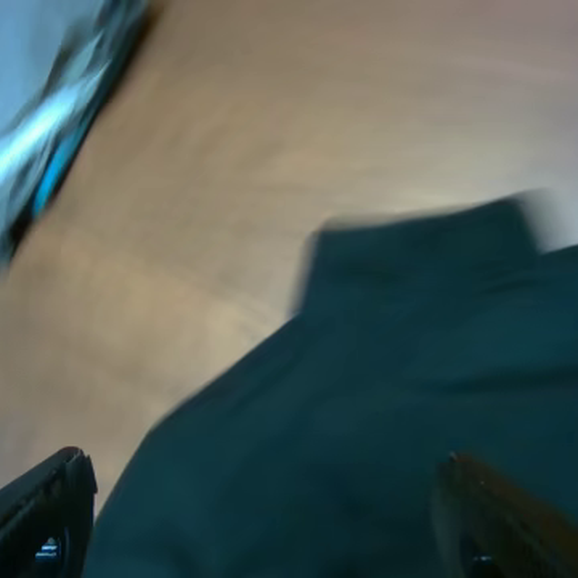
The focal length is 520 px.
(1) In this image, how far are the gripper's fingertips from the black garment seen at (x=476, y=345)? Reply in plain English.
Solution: 26.7 cm.
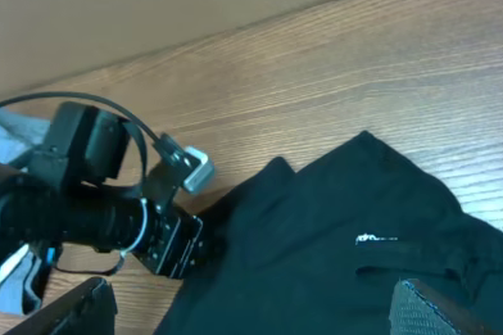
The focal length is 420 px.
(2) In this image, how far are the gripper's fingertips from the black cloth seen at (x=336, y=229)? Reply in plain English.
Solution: 39.4 cm.
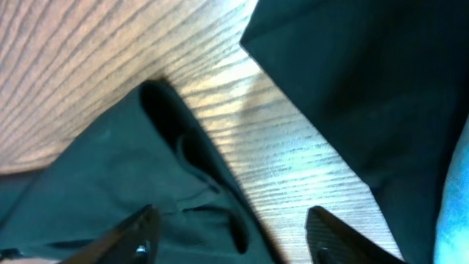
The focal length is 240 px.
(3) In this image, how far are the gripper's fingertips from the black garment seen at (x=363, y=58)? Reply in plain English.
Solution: 8.7 cm.
